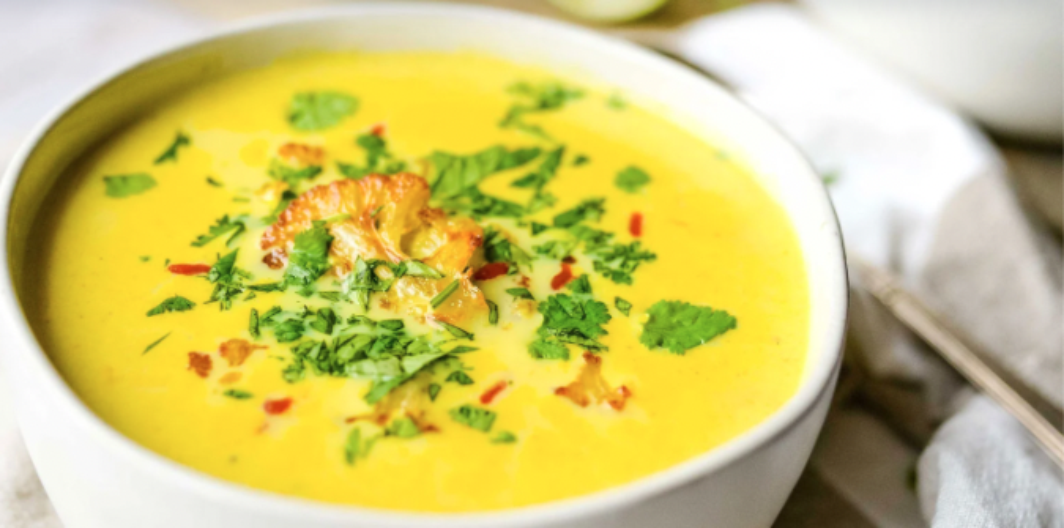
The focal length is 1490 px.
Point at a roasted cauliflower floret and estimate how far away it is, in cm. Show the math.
Location: (390, 240)
Edges: (292, 202), (483, 295)
Apparent size = √((483 - 292)² + (295 - 202)²) = 212 px
True size ≈ 4.0 cm
Depth = focal length · true size / apparent size = 1490 · 4.0 / 212 = 28.1 cm
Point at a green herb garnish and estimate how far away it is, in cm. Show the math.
Location: (683, 325)
Edges: (643, 330), (735, 320)
Apparent size = √((735 - 643)² + (330 - 320)²) = 93 px
True size ≈ 1.7 cm
Depth = focal length · true size / apparent size = 1490 · 1.7 / 93 = 27.2 cm
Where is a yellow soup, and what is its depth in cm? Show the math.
Location: (421, 281)
Edges: (43, 268), (806, 306)
Apparent size = √((806 - 43)² + (306 - 268)²) = 764 px
True size ≈ 14.1 cm
Depth = focal length · true size / apparent size = 1490 · 14.1 / 764 = 27.5 cm
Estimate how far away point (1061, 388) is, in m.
0.33
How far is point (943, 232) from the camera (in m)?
0.35
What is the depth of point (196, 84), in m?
0.34
